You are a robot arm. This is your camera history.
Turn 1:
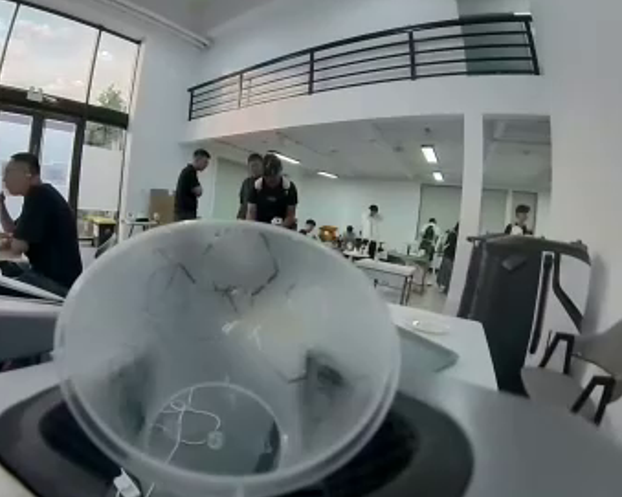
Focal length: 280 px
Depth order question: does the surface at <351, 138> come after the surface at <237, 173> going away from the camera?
nope
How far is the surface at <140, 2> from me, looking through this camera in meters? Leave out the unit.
3.47
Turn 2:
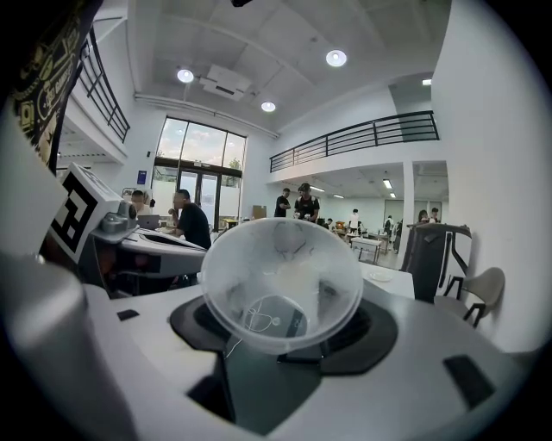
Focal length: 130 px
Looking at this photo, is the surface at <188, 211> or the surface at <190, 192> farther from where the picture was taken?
surface at <190, 192>
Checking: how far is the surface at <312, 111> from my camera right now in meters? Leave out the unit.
4.06
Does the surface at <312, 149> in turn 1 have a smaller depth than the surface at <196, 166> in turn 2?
nope
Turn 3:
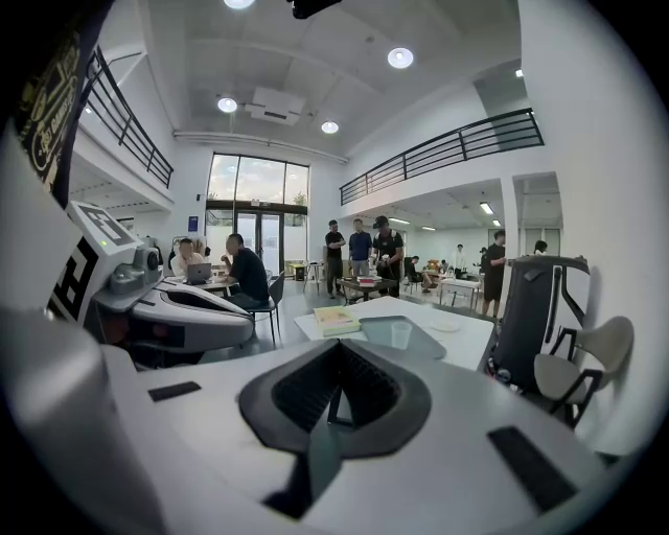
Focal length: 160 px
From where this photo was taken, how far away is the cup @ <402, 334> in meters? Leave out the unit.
0.46
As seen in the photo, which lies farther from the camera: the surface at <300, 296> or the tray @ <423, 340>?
surface at <300, 296>
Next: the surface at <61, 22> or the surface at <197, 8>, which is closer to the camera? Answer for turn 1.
surface at <61, 22>
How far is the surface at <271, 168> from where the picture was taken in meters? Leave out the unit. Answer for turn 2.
6.14
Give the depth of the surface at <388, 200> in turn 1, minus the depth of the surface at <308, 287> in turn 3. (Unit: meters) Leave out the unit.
1.81
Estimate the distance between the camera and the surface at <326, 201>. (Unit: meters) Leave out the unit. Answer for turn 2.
7.09
